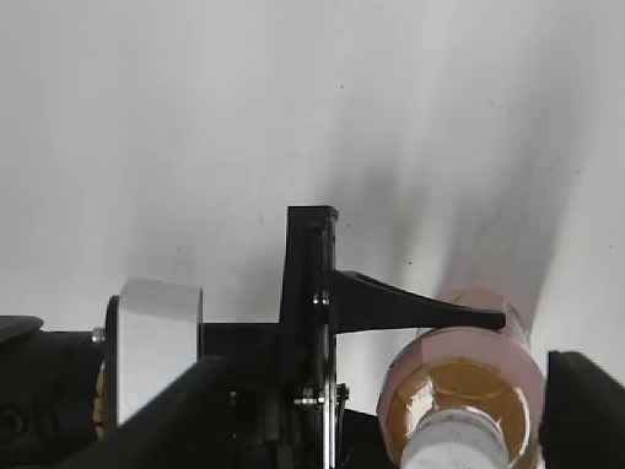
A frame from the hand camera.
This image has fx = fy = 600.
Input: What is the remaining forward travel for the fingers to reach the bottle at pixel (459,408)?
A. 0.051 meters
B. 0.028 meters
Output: A.
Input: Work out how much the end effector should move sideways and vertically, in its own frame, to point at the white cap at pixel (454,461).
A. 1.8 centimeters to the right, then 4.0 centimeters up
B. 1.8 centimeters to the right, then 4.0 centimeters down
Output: B.
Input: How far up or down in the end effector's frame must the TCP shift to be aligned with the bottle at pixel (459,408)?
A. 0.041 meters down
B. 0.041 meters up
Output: A.
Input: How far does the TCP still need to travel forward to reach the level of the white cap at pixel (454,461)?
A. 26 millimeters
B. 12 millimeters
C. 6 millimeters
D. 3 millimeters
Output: A.
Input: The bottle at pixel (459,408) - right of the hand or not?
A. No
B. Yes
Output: B.
